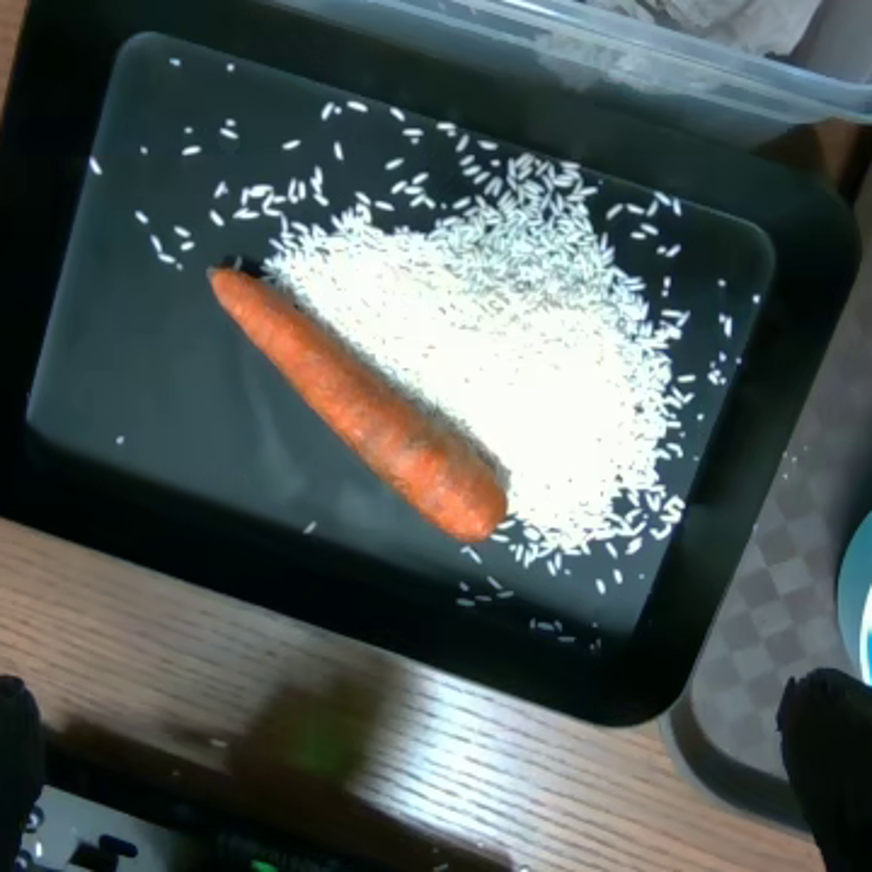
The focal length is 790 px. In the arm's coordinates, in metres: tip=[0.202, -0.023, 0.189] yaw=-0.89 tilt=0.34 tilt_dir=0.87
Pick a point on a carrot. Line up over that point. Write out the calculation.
Carrot: pixel (429, 463)
Spot straight below the gripper: (437, 478)
Gap right in the image ≈ -0.003 m
Gap up in the image ≈ 0.005 m
Image right, in the arm's axes = (cos(yaw), sin(yaw)) = (cos(-0.89), sin(-0.89)) = (0.629, -0.777)
Image up, in the arm's axes = (-sin(yaw), cos(yaw)) = (0.777, 0.629)
Move = gap right · image right + gap up · image up = -0.003 · (0.629, -0.777) + 0.005 · (0.777, 0.629) = (0.002, 0.005) m
Goal = tip + move = (0.202, -0.023) + (0.002, 0.005) = (0.204, -0.018) m
Distance to move = √(0.002² + 0.005²) = 0.005 m
Lined up before the move (within 0.02 m)? 0.005 < 0.02, so yes
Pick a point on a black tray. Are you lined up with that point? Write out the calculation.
Black tray: pixel (139, 495)
Spot straight below the gripper: (437, 478)
Gap right in the image ≈ -0.116 m
Gap up in the image ≈ -0.014 m
Image right, in the arm's axes = (cos(yaw), sin(yaw)) = (cos(-0.89), sin(-0.89)) = (0.629, -0.777)
Image up, in the arm's axes = (-sin(yaw), cos(yaw)) = (0.777, 0.629)
Move = gap right · image right + gap up · image up = -0.116 · (0.629, -0.777) + (-0.014) · (0.777, 0.629) = (-0.084, 0.081) m
Goal = tip + move = (0.202, -0.023) + (-0.084, 0.081) = (0.118, 0.058) m
Distance to move = √((-0.084)² + 0.081²) = 0.117 m
Lined up (within 0.02 m)? 0.117 ≥ 0.02, so no
